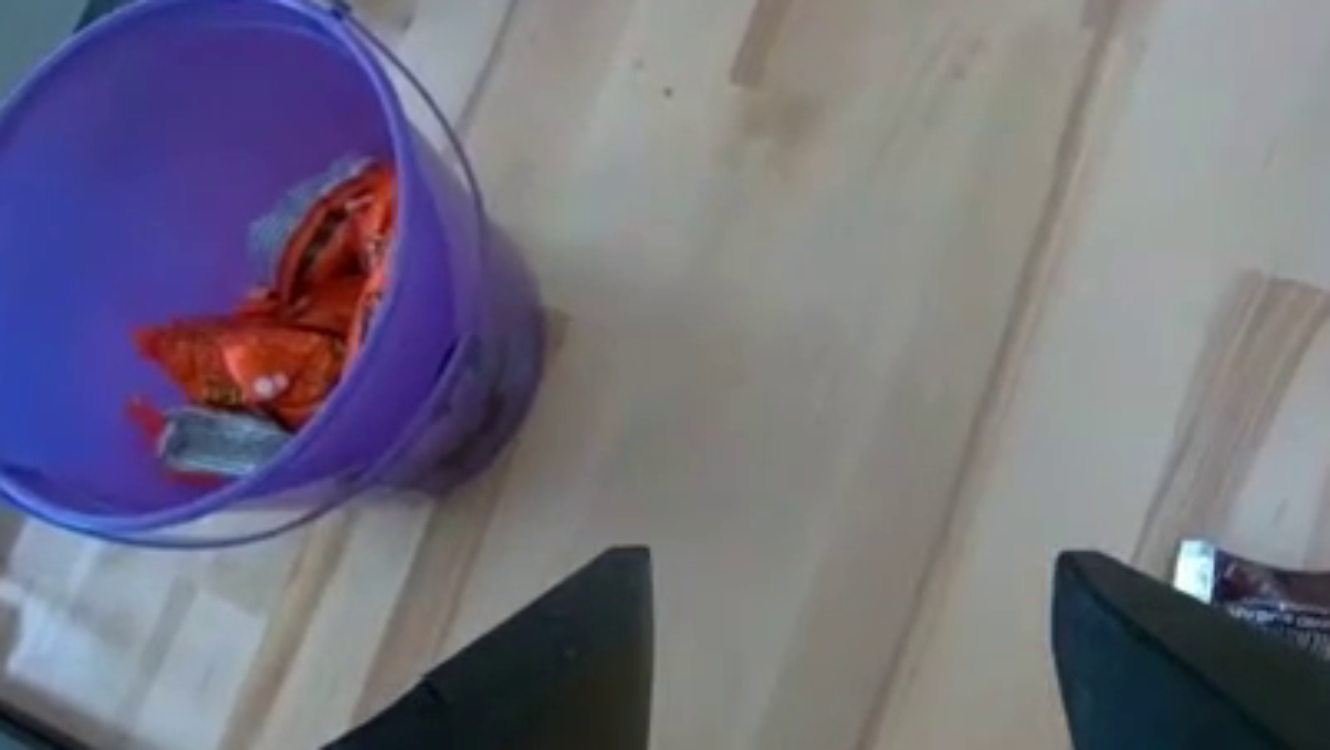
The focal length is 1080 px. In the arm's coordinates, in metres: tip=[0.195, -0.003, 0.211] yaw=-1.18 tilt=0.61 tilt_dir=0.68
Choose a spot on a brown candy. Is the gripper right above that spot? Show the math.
Brown candy: pixel (1328, 615)
Going straight down, the gripper lands at: (943, 637)
Gap right in the image ≈ 0.104 m
Gap up in the image ≈ 0.005 m
Image right, in the arm's axes = (cos(yaw), sin(yaw)) = (cos(-1.18), sin(-1.18)) = (0.381, -0.925)
Image up, in the arm's axes = (-sin(yaw), cos(yaw)) = (0.925, 0.381)
Move = gap right * image right + gap up * image up = 0.104 * (0.381, -0.925) + 0.005 * (0.925, 0.381) = (0.044, -0.094) m
New position = tip + move = (0.195, -0.003) + (0.044, -0.094) = (0.239, -0.097) m
Length of the move = sqrt(0.044^2 + (-0.094)^2) = 0.104 m
Lined up (within 0.02 m)? 0.104 >= 0.02, so no
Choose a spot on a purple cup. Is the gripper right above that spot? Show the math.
Purple cup: pixel (207, 267)
Going straight down, the gripper lands at: (943, 637)
Gap right in the image ≈ -0.235 m
Gap up in the image ≈ 0.122 m
Image right, in the arm's axes = (cos(yaw), sin(yaw)) = (cos(-1.18), sin(-1.18)) = (0.381, -0.925)
Image up, in the arm's axes = (-sin(yaw), cos(yaw)) = (0.925, 0.381)
Move = gap right * image right + gap up * image up = -0.235 * (0.381, -0.925) + 0.122 * (0.925, 0.381) = (0.023, 0.264) m
New position = tip + move = (0.195, -0.003) + (0.023, 0.264) = (0.218, 0.261) m
Length of the move = sqrt(0.023^2 + 0.264^2) = 0.265 m
Lined up (within 0.02 m)? 0.265 >= 0.02, so no
